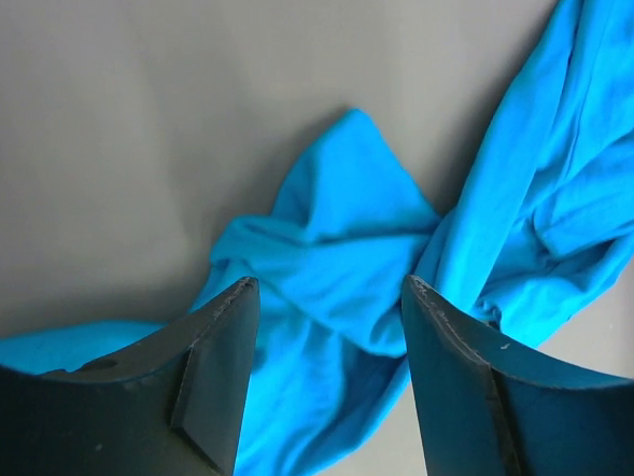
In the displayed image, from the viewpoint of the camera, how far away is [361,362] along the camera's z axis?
240mm

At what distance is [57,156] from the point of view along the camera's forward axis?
164 mm

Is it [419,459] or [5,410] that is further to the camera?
[419,459]

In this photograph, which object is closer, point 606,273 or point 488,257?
point 488,257

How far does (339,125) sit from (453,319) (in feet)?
0.410

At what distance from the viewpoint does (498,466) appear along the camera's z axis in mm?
67

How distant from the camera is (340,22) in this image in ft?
0.646

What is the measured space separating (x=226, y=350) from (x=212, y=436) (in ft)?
0.064

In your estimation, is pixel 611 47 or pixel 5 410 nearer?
pixel 5 410

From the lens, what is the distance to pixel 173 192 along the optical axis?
186 millimetres

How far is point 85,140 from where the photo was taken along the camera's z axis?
0.167 m

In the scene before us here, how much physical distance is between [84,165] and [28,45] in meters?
0.045

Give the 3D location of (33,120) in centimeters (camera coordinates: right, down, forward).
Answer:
(-10.6, -4.4, 15.8)

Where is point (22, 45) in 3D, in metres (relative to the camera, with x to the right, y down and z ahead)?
(-0.106, -0.069, 0.151)

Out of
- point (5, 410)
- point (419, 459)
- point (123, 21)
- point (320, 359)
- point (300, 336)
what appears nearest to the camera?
point (5, 410)

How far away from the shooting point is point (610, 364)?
1.279 ft

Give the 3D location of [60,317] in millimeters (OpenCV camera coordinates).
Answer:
(-109, 34, 180)

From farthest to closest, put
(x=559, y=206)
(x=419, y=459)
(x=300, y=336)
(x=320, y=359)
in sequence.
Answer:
(x=419, y=459), (x=559, y=206), (x=320, y=359), (x=300, y=336)

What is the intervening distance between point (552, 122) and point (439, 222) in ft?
0.279

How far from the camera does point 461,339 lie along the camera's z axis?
3.49 inches

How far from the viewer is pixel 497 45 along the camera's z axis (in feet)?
0.786

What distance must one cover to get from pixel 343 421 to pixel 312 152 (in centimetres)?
15.5

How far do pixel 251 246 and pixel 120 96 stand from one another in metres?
0.080
